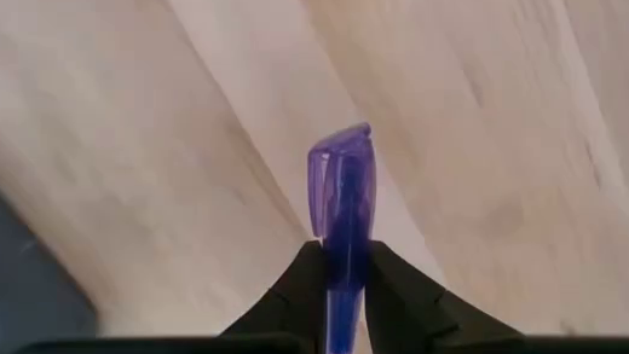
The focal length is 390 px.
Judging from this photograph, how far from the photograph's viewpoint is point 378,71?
0.168 meters

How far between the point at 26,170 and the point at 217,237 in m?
0.088

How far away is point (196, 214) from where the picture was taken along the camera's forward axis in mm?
178

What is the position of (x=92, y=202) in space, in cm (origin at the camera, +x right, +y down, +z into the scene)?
(-10.0, 1.2, 17.5)

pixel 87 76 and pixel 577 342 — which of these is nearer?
pixel 577 342

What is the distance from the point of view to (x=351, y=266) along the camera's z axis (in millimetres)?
97

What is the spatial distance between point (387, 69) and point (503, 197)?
0.263 ft

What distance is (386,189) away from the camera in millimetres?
179

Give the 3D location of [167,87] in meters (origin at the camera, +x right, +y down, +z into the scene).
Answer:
(-0.062, -0.037, 0.165)

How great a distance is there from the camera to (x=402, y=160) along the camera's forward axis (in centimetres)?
17.6

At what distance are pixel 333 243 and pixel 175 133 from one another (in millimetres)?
105

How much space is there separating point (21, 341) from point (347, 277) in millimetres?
189

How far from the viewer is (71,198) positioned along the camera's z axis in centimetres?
17.4

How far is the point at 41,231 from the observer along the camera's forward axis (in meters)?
0.177

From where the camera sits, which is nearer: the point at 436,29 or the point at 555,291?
the point at 436,29

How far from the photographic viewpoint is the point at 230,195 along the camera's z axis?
176 mm

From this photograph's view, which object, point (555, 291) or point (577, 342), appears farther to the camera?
point (555, 291)

